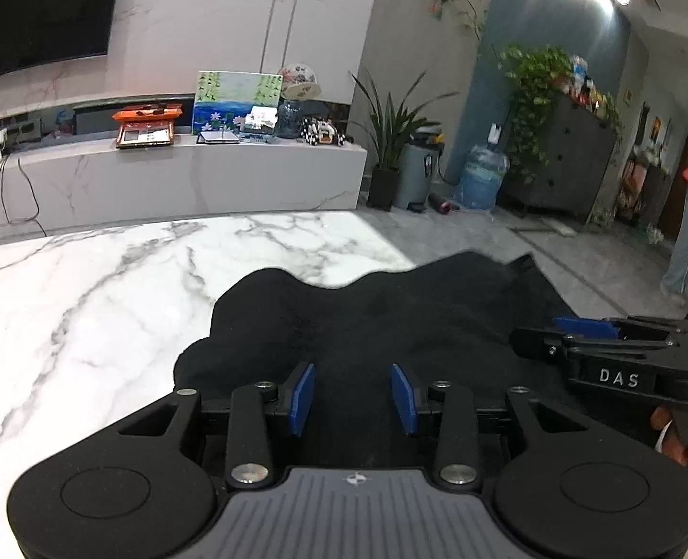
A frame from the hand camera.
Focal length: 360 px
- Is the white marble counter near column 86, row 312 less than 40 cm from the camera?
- yes
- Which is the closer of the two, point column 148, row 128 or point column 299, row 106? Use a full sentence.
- Of the two, point column 148, row 128 and point column 299, row 106, the one nearest the camera is point column 148, row 128.
